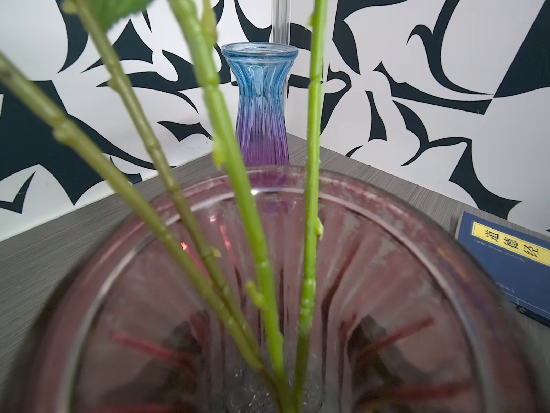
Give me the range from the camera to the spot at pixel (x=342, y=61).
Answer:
0.524 meters
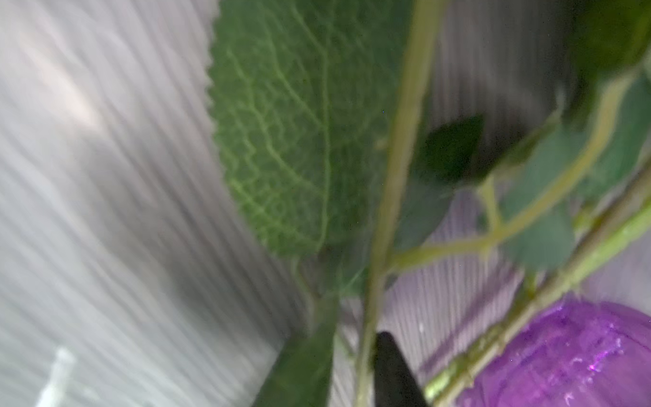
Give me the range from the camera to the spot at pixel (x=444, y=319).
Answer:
0.120 meters
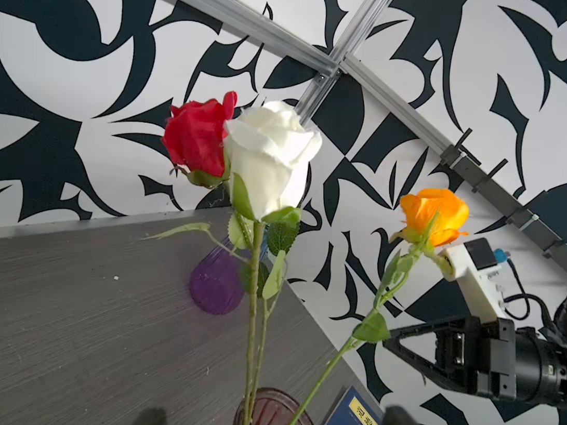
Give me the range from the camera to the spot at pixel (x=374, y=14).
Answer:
0.766 meters
